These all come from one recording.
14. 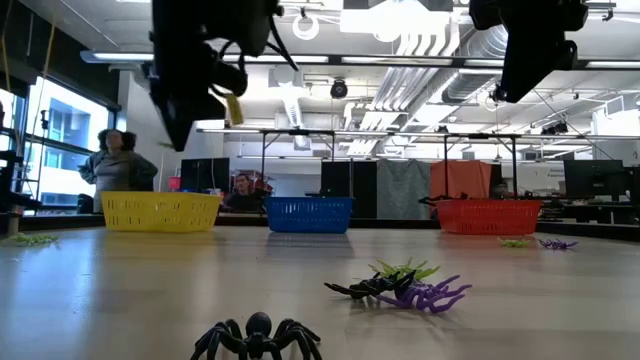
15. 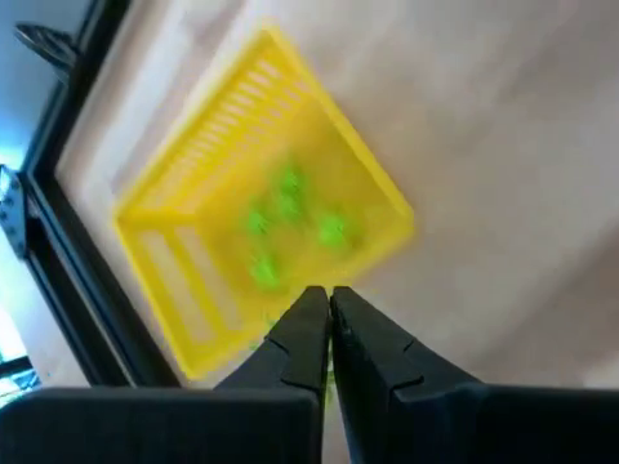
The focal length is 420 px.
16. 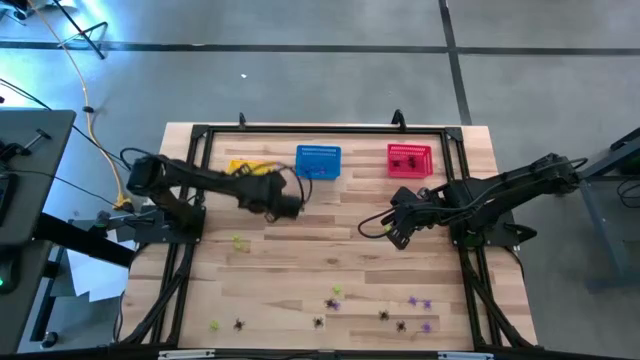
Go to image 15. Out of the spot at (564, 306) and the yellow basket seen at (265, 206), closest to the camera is the spot at (564, 306).
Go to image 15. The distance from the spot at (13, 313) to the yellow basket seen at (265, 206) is 14.5 inches.
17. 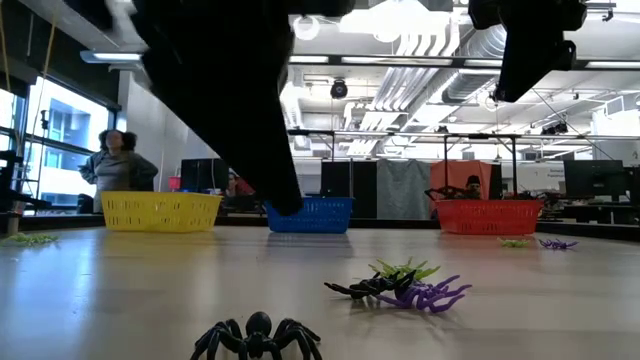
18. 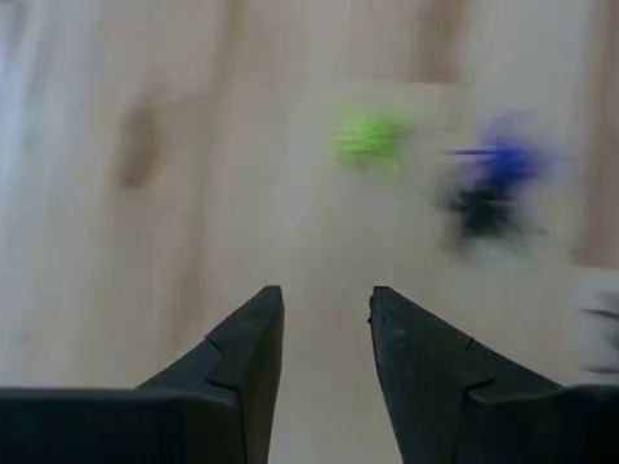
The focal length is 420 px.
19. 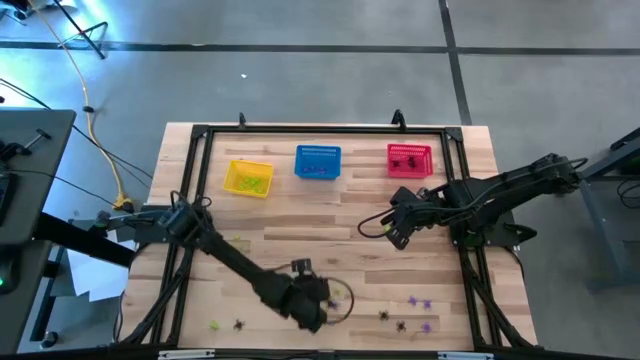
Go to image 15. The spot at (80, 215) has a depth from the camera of 14.3 inches.
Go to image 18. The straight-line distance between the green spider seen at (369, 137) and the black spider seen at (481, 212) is 1.8 inches.
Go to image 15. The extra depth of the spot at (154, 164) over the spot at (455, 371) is 6.2 inches.
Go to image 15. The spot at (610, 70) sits 6.6 inches from the camera.
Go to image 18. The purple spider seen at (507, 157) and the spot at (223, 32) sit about 4.5 inches from each other.
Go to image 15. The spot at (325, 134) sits 9.0 inches from the camera.
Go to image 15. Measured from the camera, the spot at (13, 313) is 17.4 inches away.
